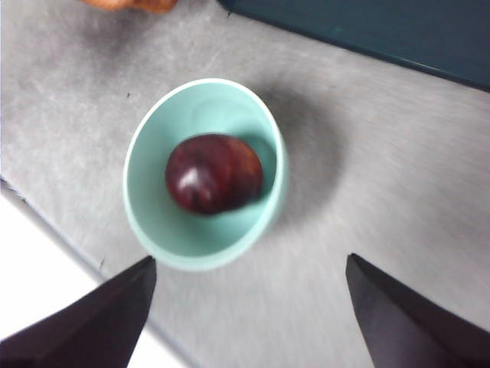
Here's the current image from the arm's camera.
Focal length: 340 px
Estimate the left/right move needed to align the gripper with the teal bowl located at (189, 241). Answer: Roughly 4.4 cm left.
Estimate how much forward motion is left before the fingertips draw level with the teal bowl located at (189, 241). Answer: Approximately 10.9 cm.
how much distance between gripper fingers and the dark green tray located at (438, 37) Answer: My estimate: 19.6 cm.
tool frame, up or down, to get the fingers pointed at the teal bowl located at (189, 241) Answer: You'd move down.
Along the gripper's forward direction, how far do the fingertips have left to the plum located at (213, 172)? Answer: About 9.4 cm along the axis.
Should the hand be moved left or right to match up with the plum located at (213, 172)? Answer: Left, I think.
